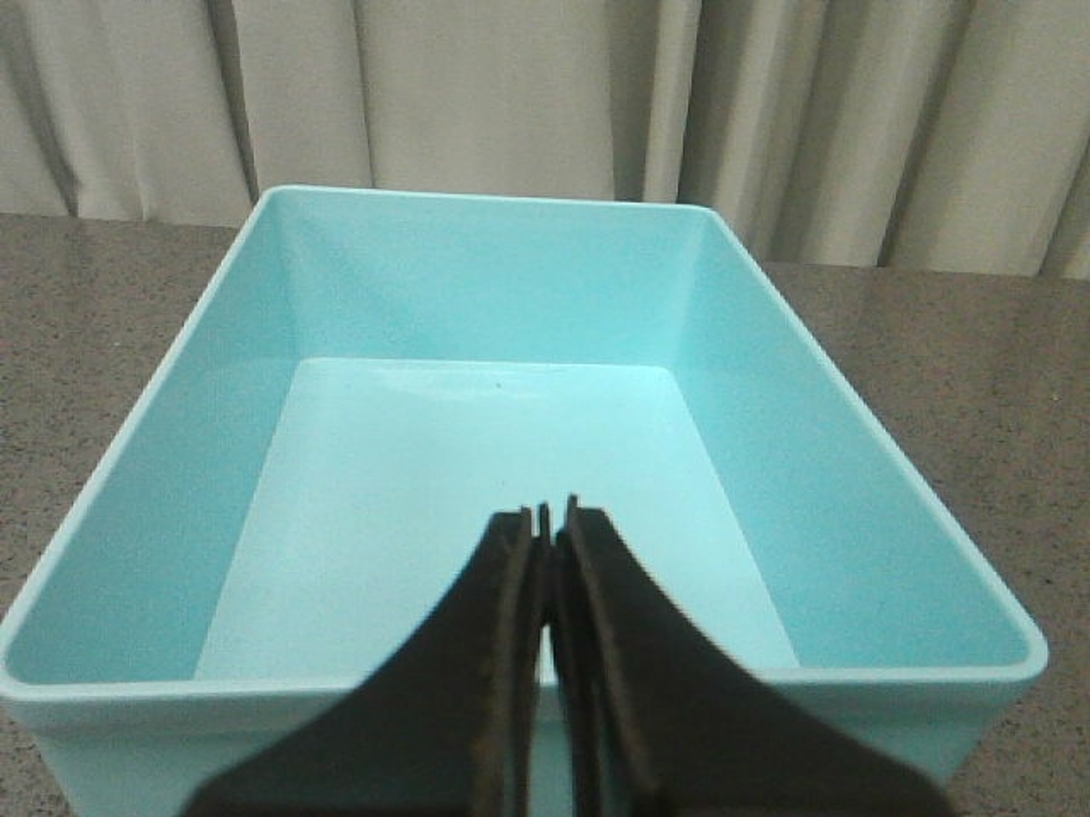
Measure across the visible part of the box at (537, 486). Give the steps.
Physical size ≈ 23.2 cm
Edge pixels: (72, 509), (914, 468)
Size in the image = √((914 - 72)² + (509 - 468)²) = 843 px
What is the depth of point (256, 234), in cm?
39.0
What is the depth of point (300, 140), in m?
0.593
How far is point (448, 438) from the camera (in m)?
0.423
